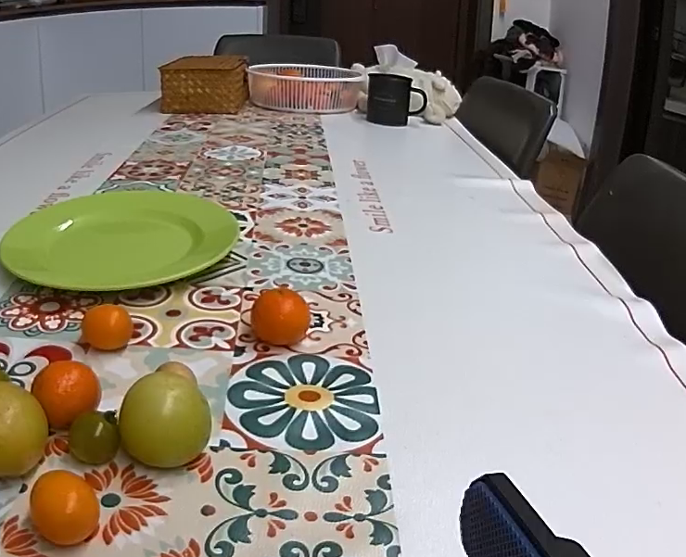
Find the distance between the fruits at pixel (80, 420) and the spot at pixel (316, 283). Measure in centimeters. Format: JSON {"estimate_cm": 24.5}
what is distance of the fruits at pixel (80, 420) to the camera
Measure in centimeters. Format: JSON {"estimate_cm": 26.2}
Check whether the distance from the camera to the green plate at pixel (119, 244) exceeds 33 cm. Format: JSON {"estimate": true}
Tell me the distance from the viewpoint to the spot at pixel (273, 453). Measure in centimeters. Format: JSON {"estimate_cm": 29.3}
